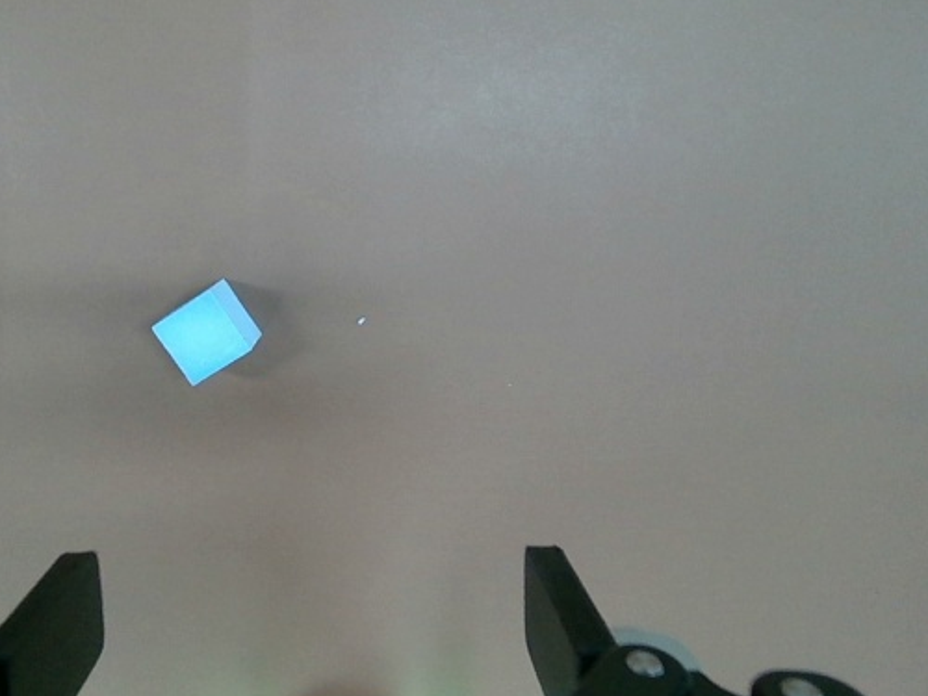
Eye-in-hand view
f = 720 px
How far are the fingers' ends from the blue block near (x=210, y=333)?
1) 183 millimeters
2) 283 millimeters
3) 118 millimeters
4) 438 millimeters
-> 4)
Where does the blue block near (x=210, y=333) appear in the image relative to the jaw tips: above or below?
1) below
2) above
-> 2)
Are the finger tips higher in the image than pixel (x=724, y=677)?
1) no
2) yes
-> 2)
